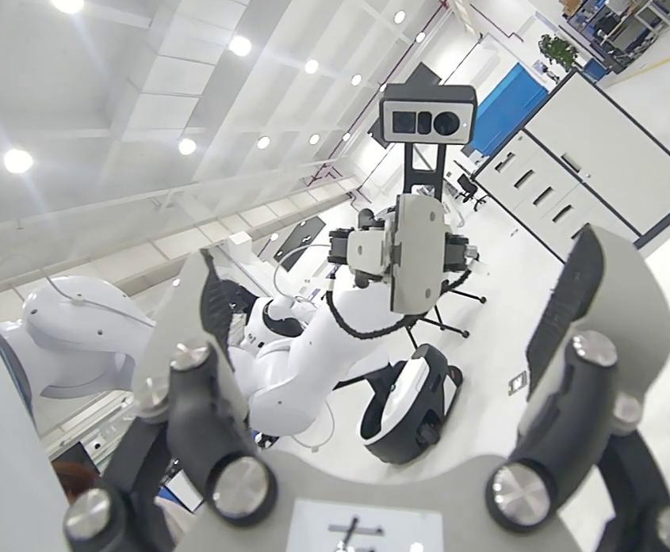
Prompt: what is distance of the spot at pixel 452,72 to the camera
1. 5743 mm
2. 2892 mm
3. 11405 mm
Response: 1

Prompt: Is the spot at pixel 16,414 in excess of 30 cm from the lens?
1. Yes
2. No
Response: 1

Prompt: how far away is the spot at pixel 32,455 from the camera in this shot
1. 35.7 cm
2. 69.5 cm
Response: 1

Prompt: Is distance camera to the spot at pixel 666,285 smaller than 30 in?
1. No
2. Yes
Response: 2

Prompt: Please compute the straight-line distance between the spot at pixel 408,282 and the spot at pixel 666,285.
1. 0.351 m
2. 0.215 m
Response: 1

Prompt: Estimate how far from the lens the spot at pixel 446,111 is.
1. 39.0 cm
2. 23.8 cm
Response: 2

